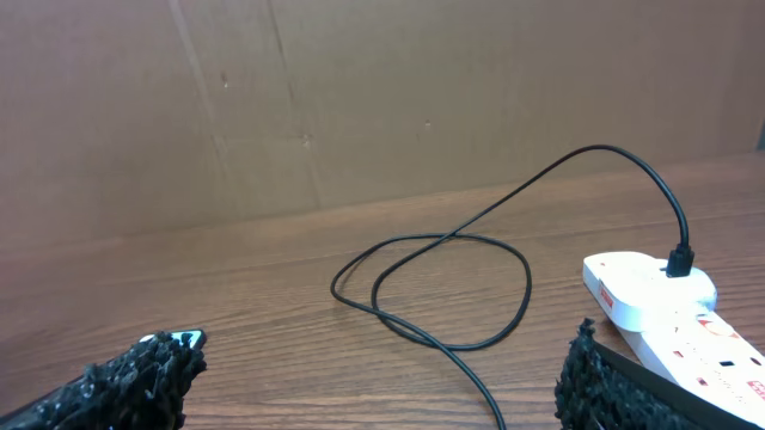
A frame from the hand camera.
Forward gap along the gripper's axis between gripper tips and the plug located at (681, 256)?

Approximately 16.4 centimeters

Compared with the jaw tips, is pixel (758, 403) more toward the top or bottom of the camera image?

Bottom

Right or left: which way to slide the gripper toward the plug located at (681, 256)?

Right

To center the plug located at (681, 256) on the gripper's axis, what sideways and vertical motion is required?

Right: 21.3 centimeters, down: 6.9 centimeters

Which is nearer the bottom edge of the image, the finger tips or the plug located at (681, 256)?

The finger tips

